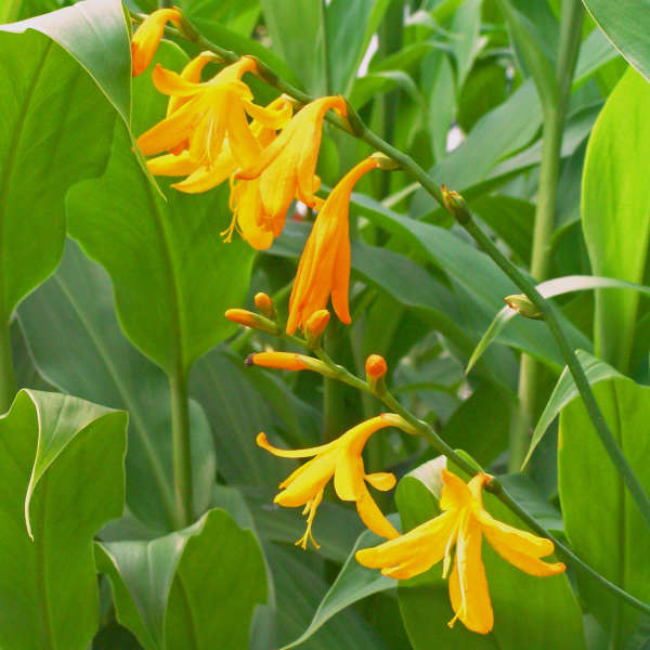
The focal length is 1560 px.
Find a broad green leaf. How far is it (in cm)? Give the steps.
Pixel: (160, 247)
Edges: (138, 78), (186, 371)
Apparent size = sqrt((186 - 138)^2 + (371 - 78)^2) = 297 px
True size: about 10.3 cm
Distance = focal length * true size / apparent size = 1560 * 10.3 / 297 = 54.1 cm
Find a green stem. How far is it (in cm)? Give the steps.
Pixel: (181, 447)
Edges: (179, 371), (184, 525)
Apparent size = sqrt((184 - 179)^2 + (525 - 371)^2) = 154 px
True size: about 5.6 cm
Distance = focal length * true size / apparent size = 1560 * 5.6 / 154 = 56.7 cm
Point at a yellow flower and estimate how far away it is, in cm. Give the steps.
Pixel: (467, 543)
Edges: (359, 551), (564, 567)
Apparent size = sqrt((564 - 359)^2 + (567 - 551)^2) = 206 px
True size: about 4.8 cm
Distance = focal length * true size / apparent size = 1560 * 4.8 / 206 = 36.3 cm
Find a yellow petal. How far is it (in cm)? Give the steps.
Pixel: (470, 580)
Edges: (466, 510), (475, 631)
Apparent size = sqrt((475 - 466)^2 + (631 - 510)^2) = 121 px
True size: about 2.8 cm
Distance = focal length * true size / apparent size = 1560 * 2.8 / 121 = 36.1 cm
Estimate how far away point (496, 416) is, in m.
0.68
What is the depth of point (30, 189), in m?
0.48
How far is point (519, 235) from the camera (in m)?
0.71
